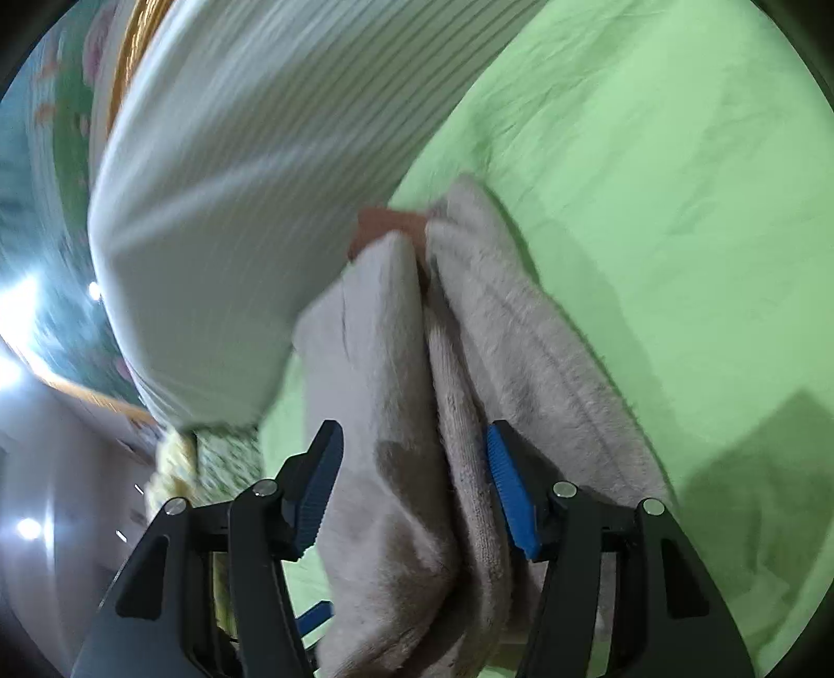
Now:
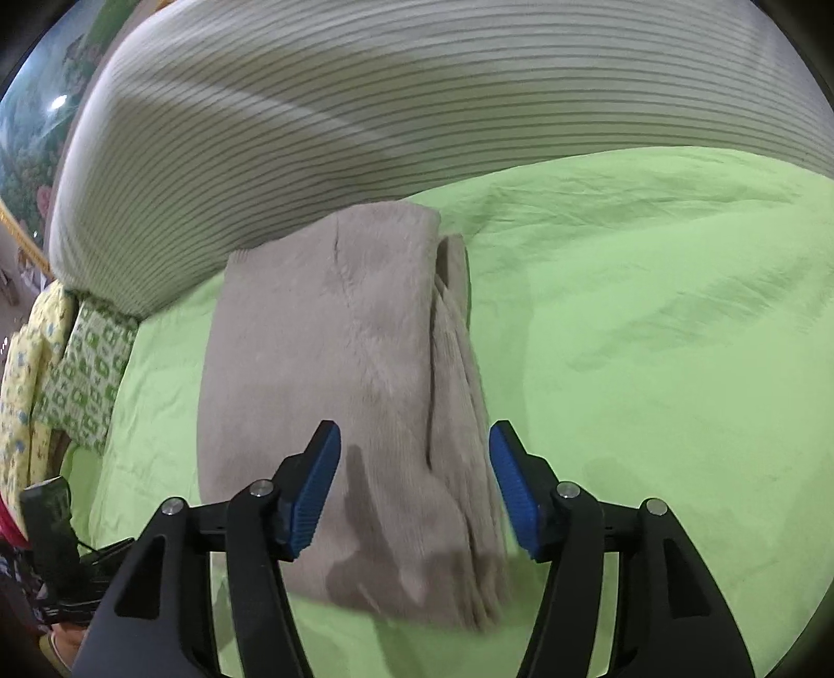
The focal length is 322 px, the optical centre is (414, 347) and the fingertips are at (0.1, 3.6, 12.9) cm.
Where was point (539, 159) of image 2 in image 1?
[495, 55]
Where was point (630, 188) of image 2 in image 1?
[593, 15]
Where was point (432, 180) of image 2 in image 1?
[417, 144]
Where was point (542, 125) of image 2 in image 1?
[465, 26]
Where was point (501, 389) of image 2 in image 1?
[607, 325]
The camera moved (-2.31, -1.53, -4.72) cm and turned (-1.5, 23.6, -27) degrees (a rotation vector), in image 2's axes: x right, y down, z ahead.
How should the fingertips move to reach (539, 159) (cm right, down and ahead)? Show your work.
Match in image 1: (495, 55)
Lens distortion: too large to triangulate
Estimated depth ≈ 21.3 cm
Right of the camera ≈ 10.0 cm
Down from the camera ≈ -15.0 cm
Offset = (right, down, depth) - fingertips = (10.0, -15.0, 21.3) - (0.1, 3.6, 12.9) = (9.9, -18.6, 8.4) cm
Would closing now pinch that exact spot? no
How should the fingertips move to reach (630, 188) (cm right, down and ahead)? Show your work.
Match in image 1: (593, 15)
Lens distortion: too large to triangulate
Estimated depth ≈ 18.0 cm
Right of the camera ≈ 16.2 cm
Down from the camera ≈ -11.9 cm
Offset = (right, down, depth) - fingertips = (16.2, -11.9, 18.0) - (0.1, 3.6, 12.9) = (16.1, -15.5, 5.1) cm
Would closing now pinch that exact spot? no
